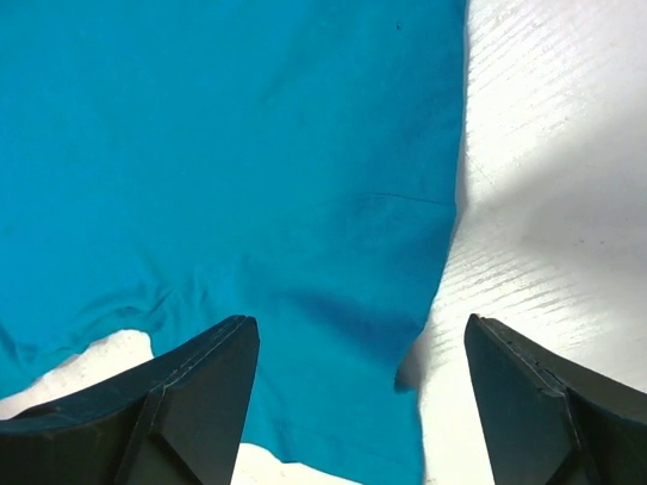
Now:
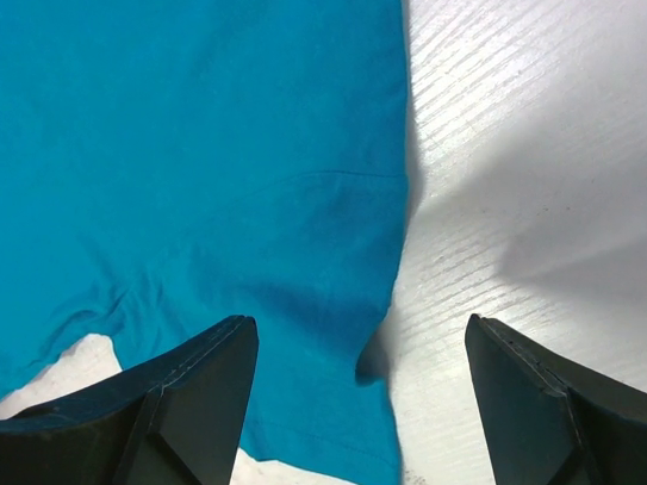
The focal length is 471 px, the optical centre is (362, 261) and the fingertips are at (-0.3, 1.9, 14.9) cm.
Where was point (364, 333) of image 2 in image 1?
[402, 344]
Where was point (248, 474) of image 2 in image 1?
[270, 476]
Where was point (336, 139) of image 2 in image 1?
[392, 166]
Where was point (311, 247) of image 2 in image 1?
[357, 262]
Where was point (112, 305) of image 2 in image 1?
[156, 304]
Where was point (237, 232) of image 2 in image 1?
[287, 244]
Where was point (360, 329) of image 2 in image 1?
[398, 341]
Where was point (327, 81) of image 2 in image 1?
[388, 114]
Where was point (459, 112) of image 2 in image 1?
[508, 149]
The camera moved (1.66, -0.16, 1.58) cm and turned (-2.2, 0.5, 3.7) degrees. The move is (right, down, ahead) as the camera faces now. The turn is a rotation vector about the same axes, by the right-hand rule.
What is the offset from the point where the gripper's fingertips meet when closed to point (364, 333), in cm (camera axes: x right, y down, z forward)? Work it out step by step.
Match in image 1: (402, 344)
Lens distortion: small
With the camera's turn undone = (402, 344) rotated by (2.2, -0.5, -3.7) degrees = (402, 323)
Shift in x = 402 - 364 = 38 px
Pixels from centre = 402 - 362 = 40 px
Depth = (focal length * move right - pixels from centre * move ahead) / shift = (471 * 1.66 - 40 * 1.58) / 38 = (781.86 - 63.2) / 38 = 718.66 / 38 = 18.9 cm
Right of the camera = (x - centre x) * depth / focal length = (364 - 362) * 18.9 / 471 = 0.1 cm
Down from the camera = (y - centre y) * depth / focal length = (333 - 261) * 18.9 / 471 = 2.9 cm
Offset = (right, down, depth) - fingertips = (0.1, 2.9, 18.9) - (-0.3, 1.9, 14.9) = (0.4, 1.0, 4.0) cm
Between the fingers? no
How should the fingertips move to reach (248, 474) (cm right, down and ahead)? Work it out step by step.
Match in image 1: (270, 476)
Lens distortion: small
With the camera's turn undone = (270, 476) rotated by (2.2, -0.5, -3.7) degrees = (281, 460)
Shift in x = 281 - 248 = 33 px
Pixels from centre = 281 - 362 = -81 px
Depth = (focal length * move right - pixels from centre * move ahead) / shift = (471 * 1.66 - (-81) * 1.58) / 33 = (781.86 - (-127.98)) / 33 = 909.84 / 33 = 27.6 cm
Right of the camera = (x - centre x) * depth / focal length = (248 - 362) * 27.6 / 471 = -6.7 cm
Down from the camera = (y - centre y) * depth / focal length = (474 - 261) * 27.6 / 471 = 12.5 cm
Offset = (right, down, depth) - fingertips = (-6.7, 12.5, 27.6) - (-0.3, 1.9, 14.9) = (-6.4, 10.6, 12.7) cm
Between the fingers? no
